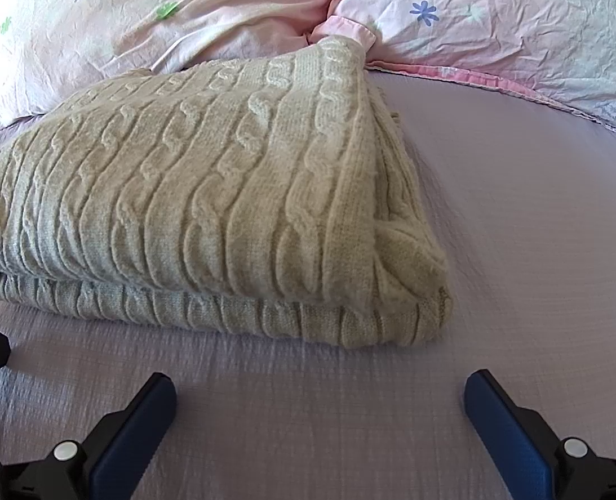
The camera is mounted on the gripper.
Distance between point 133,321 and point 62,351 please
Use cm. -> Somewhere around 4.0 cm.
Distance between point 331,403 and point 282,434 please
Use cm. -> Somewhere around 1.9 cm.
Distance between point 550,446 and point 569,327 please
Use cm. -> Somewhere around 8.6 cm.
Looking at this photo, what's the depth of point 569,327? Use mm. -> It's about 121 mm away.
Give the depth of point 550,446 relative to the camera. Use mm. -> Around 60 mm.
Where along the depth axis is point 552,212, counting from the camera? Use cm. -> I'd say 17.3 cm.
